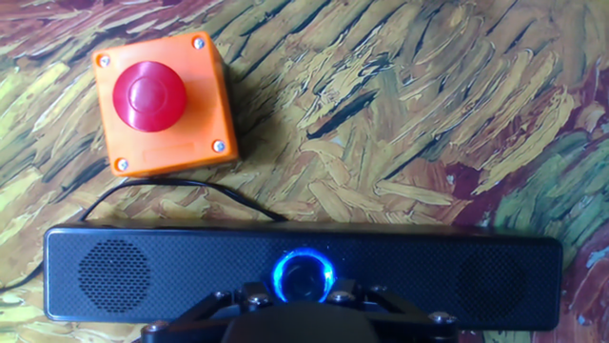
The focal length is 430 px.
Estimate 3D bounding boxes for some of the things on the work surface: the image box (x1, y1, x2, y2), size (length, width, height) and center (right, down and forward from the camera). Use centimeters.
orange box red button: [92, 31, 239, 176], [8.0, 7.6, 8.7], [-8.5, -3.9, 28.0] cm

